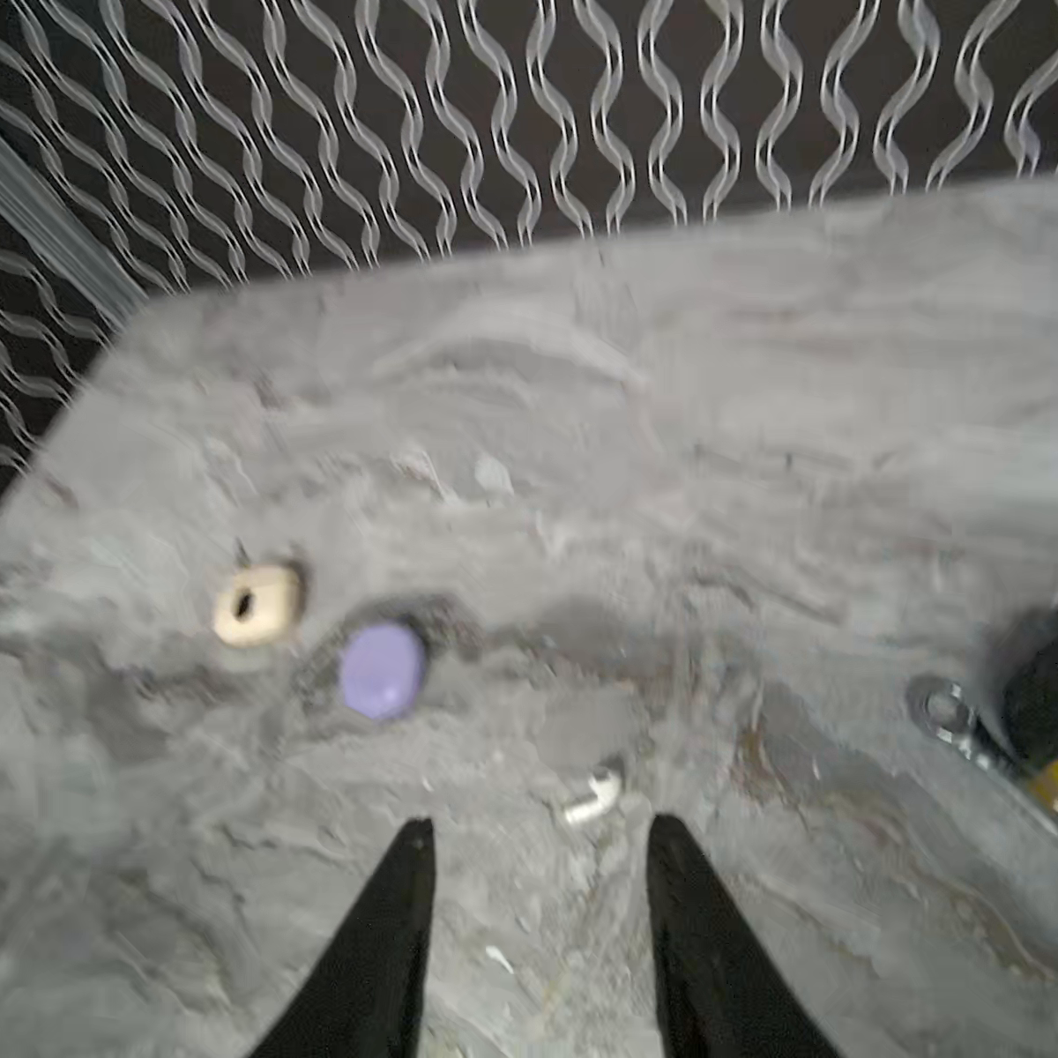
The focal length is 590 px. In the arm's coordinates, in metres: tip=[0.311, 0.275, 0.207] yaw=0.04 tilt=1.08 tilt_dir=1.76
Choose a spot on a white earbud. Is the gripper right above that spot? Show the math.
White earbud: pixel (595, 794)
Spot straight below the gripper: (661, 905)
Error right in the image ≈ -0.025 m
Error up in the image ≈ 0.042 m
Image right, in the arm's axes = (cos(yaw), sin(yaw)) = (cos(0.04), sin(0.04)) = (0.999, 0.040)
Image up, in the arm's axes = (-sin(yaw), cos(yaw)) = (-0.040, 0.999)
Move = error right × image right + error up × image up = -0.025 × (0.999, 0.040) + 0.042 × (-0.040, 0.999) = (-0.027, 0.041) m
Target = tip + move = (0.311, 0.275) + (-0.027, 0.041) = (0.284, 0.316) m
Distance to move = √((-0.027)² + 0.041²) = 0.049 m
Lined up (within 0.02 m)? 0.049 ≥ 0.02, so no
